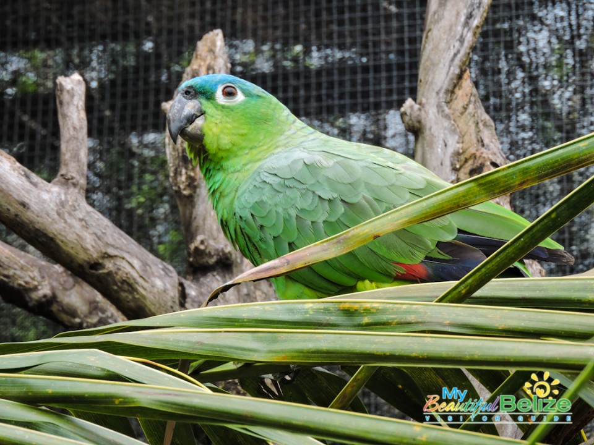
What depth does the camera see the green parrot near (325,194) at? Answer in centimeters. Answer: 76.0 centimeters
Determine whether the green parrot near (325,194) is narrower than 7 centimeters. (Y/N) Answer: N
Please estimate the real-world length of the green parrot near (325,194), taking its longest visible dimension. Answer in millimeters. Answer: 350 millimeters
